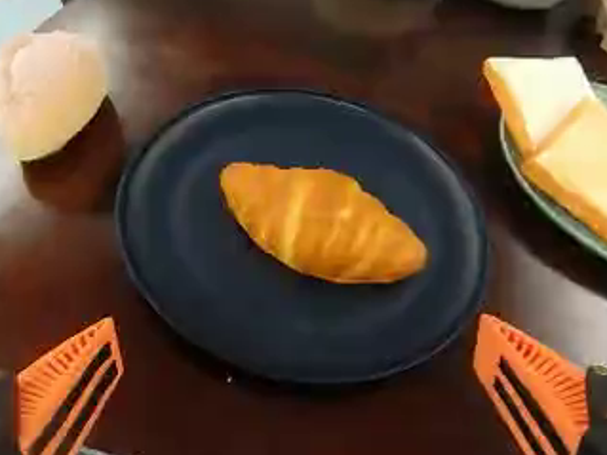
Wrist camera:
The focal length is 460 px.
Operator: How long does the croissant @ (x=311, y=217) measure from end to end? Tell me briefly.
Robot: At full length, the croissant @ (x=311, y=217) measures close to 11.3 cm.
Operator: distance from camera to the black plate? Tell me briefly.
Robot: The camera is separated from the black plate by 26.8 cm.
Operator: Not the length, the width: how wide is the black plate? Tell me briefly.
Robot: From the image, the width of the black plate is estimated at 24.3 cm.
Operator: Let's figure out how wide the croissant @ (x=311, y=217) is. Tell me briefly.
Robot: In reality, the croissant @ (x=311, y=217) is 6.7 cm wide.
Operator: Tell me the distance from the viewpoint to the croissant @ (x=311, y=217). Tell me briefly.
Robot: Along the camera's viewing axis, the croissant @ (x=311, y=217) is 27.3 cm out.
